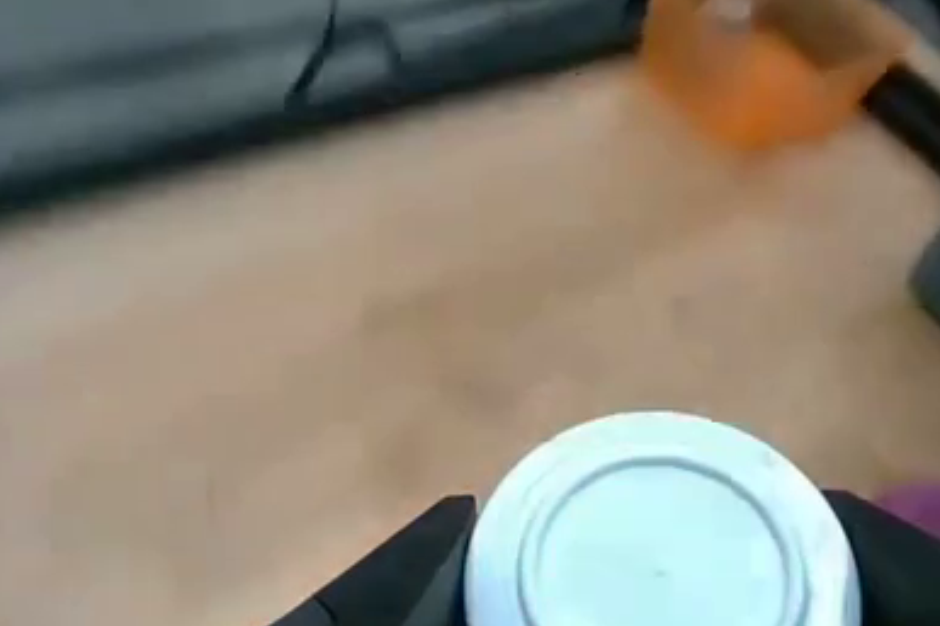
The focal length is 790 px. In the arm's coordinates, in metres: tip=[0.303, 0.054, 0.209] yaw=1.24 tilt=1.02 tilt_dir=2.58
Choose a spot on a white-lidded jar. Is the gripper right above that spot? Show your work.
White-lidded jar: at (661, 578)
Spot straight below the gripper: (635, 537)
Error right in the picture ≈ -0.006 m, after correcting for the viewing angle (in raw pixels, the point is right of the landing spot)
Error up in the picture ≈ -0.015 m
Picture right, in the arm's axes = (cos(yaw), sin(yaw)) = (cos(1.24), sin(1.24)) = (0.325, 0.946)
Picture up, in the arm's axes = (-sin(yaw), cos(yaw)) = (-0.946, 0.325)
Move = error right × picture right + error up × picture up = -0.006 × (0.325, 0.946) + (-0.015) × (-0.946, 0.325) = (0.012, -0.011) m
Goal = tip + move = (0.303, 0.054) + (0.012, -0.011) = (0.315, 0.043) m
Length of the move = √(0.012² + (-0.011)²) = 0.016 m
Lined up (within 0.02 m)? 0.016 < 0.02, so yes
